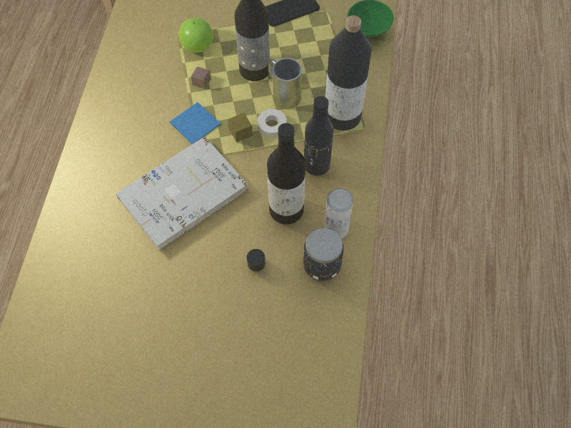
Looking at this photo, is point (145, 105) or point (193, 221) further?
point (145, 105)

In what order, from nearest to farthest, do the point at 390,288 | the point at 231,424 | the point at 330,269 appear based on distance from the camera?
the point at 231,424, the point at 330,269, the point at 390,288

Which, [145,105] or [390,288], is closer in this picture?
[145,105]

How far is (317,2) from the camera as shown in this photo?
183.1 cm

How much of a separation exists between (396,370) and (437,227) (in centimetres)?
51.1

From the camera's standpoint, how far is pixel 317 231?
1405mm

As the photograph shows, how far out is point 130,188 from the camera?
60.57 inches

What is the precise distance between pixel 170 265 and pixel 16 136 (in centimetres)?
131.1

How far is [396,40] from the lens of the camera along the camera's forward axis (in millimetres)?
2711

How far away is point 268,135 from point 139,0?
0.553m

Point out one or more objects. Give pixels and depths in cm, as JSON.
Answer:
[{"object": "can", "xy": [338, 211], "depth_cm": 139.1}]

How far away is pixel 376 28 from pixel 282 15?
242mm

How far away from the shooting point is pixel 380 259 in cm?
227.3

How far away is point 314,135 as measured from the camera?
1454 millimetres

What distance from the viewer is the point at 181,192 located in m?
1.533

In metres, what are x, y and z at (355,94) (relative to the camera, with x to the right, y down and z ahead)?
(0.152, -0.259, 1.524)

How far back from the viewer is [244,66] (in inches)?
65.70

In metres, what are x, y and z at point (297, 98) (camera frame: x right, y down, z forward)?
(0.029, -0.272, 1.647)
